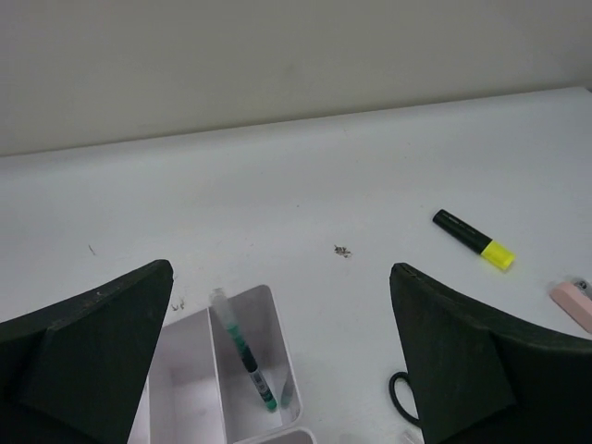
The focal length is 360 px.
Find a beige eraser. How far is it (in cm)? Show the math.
Pixel: (568, 296)
Edges: (569, 314), (585, 296)
Size in pixels = sqrt((585 - 569)**2 + (314 - 296)**2) = 24 px
Actual size ~ 2.5 cm
Distance from the camera = focal length * actual size / size in pixels = 360 * 2.5 / 24 = 37.5 cm
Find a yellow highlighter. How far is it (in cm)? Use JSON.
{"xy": [482, 244], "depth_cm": 43.9}
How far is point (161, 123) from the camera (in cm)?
54.1
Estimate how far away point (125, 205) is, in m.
0.466
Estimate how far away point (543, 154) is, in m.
0.572
